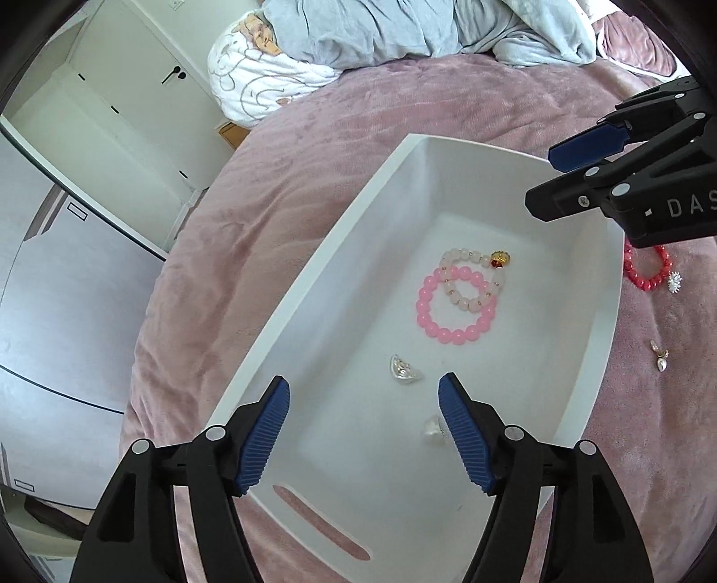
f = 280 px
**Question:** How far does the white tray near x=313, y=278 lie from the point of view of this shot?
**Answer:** 17.0cm.

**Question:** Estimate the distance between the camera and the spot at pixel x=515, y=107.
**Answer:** 30.2cm.

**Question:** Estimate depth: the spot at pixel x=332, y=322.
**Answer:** 19.9cm.

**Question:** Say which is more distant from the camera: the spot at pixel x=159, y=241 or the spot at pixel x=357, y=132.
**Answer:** The spot at pixel x=159, y=241.

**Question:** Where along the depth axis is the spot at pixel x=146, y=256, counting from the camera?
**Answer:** 118.2cm.

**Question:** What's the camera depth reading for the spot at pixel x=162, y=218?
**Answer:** 171.6cm.

